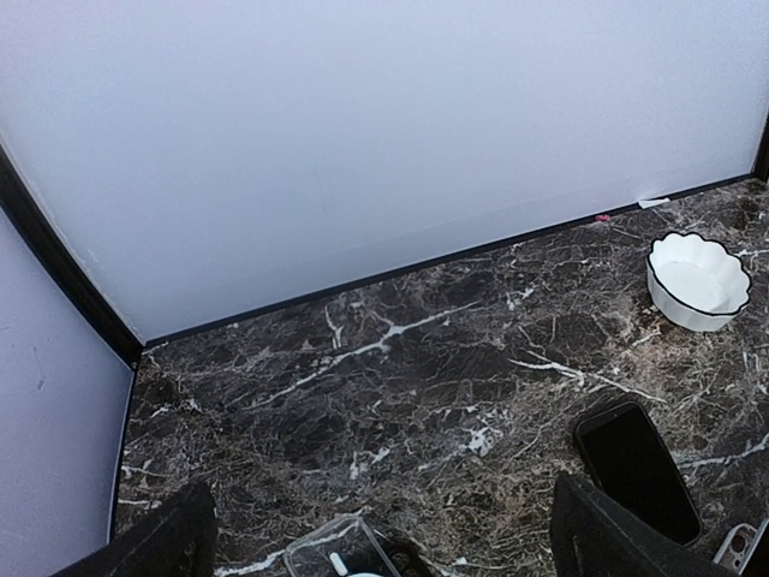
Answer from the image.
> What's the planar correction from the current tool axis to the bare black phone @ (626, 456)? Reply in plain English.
To line the gripper up with the bare black phone @ (626, 456) in its own frame, it should move 0.215 m to the right and 0.163 m down.
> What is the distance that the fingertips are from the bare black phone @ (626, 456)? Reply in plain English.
The separation between the fingertips and the bare black phone @ (626, 456) measures 0.308 m.
